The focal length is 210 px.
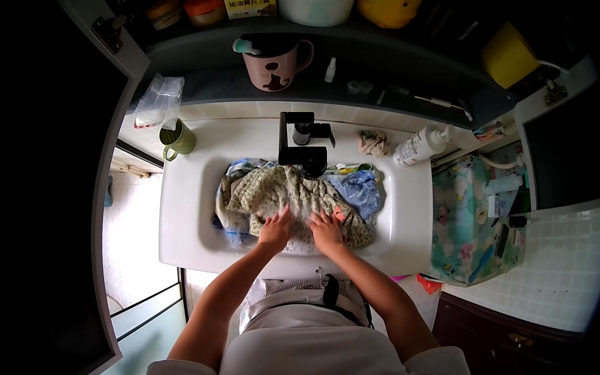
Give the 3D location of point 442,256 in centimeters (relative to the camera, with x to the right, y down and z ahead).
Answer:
(66.7, 32.9, 76.7)

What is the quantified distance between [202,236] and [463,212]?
98.9 centimetres

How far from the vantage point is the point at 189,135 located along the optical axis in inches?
20.99

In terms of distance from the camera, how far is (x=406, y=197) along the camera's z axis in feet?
1.959

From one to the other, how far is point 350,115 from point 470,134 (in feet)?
1.273

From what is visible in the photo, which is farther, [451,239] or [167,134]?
[451,239]

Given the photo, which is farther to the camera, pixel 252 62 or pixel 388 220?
pixel 388 220

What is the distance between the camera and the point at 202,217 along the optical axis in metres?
0.577

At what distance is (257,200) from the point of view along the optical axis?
2.006ft

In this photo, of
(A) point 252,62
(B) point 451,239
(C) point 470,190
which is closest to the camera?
(A) point 252,62

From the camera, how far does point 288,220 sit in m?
0.608

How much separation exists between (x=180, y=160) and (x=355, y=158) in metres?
0.550

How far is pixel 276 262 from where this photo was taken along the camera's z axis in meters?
0.553

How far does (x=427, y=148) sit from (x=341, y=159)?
25.9cm

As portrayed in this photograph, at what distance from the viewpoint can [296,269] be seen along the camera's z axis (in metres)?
0.549

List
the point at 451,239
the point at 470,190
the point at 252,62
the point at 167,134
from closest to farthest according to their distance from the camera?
the point at 252,62
the point at 167,134
the point at 470,190
the point at 451,239

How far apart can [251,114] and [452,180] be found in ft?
2.867

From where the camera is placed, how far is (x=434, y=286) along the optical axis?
4.206 feet

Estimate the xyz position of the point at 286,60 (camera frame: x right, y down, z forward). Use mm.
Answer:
(-21, -196, 277)

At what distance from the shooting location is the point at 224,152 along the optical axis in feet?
1.988

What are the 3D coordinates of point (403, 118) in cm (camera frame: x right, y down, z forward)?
(29.9, -19.8, 52.1)

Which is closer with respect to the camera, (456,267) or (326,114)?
(326,114)

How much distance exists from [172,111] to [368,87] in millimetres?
566
